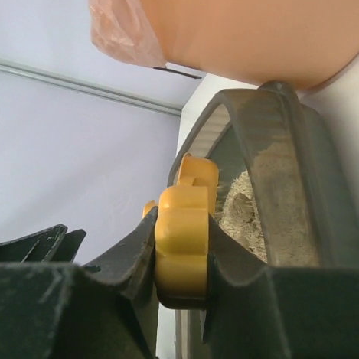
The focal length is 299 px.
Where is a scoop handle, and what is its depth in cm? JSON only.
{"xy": [183, 243], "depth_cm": 9.2}
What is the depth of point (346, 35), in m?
0.263
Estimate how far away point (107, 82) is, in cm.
94.2
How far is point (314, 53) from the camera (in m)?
0.279
